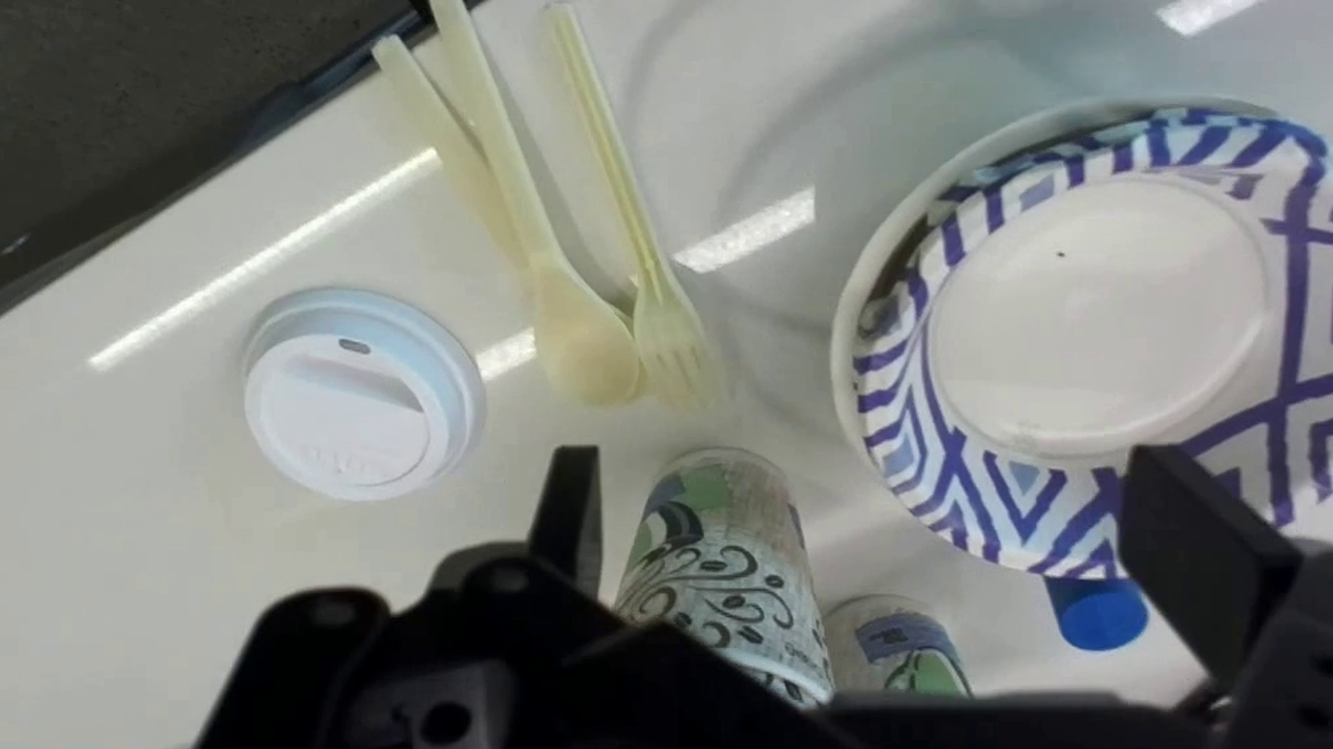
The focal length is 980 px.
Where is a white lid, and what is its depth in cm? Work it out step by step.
Position in the image: (363, 395)
Opposite edges: (244, 395), (483, 395)
Apparent span = 483 - 244 = 239 px
Actual span ~ 8.7 cm
Distance = focal length * actual span / apparent span = 980 * 8.7 / 239 = 35.7 cm
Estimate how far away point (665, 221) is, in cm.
33.2
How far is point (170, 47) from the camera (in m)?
1.212
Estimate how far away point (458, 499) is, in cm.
40.8
